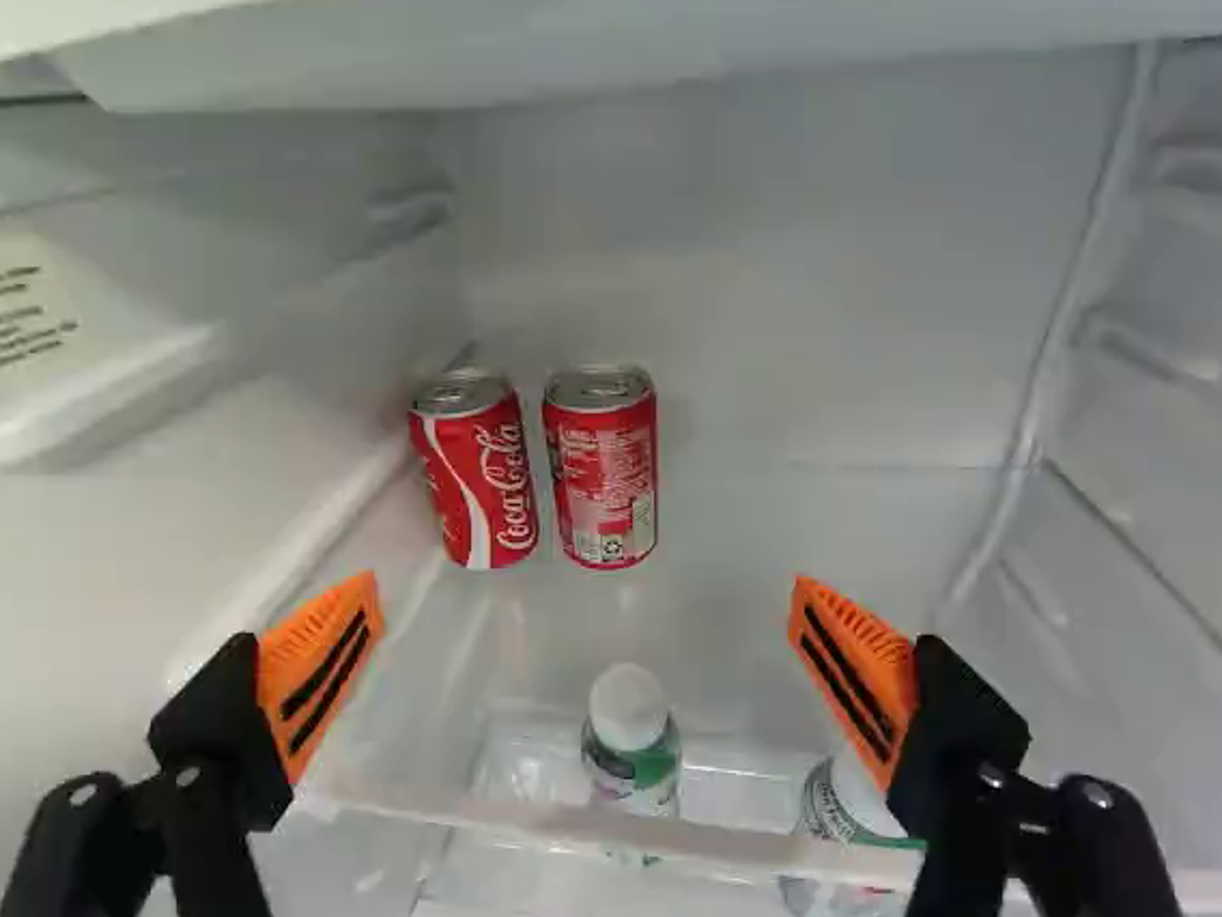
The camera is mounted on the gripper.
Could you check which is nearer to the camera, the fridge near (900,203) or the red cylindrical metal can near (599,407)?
Between the fridge near (900,203) and the red cylindrical metal can near (599,407), the one that comes first in depth is the red cylindrical metal can.

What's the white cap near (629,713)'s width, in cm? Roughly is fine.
The white cap near (629,713) is approximately 4 cm in width.

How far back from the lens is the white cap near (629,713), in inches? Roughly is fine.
The distance between the lens and the white cap near (629,713) is 10 in.

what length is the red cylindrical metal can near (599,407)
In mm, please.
The object referred to as the red cylindrical metal can near (599,407) is roughly 109 mm long.

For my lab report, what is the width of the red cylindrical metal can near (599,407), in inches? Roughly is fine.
The real-world width of the red cylindrical metal can near (599,407) is close to 2 in.

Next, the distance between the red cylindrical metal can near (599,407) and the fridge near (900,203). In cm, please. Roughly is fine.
Measured in 3D, the distance from the red cylindrical metal can near (599,407) to the fridge near (900,203) is 21 cm.

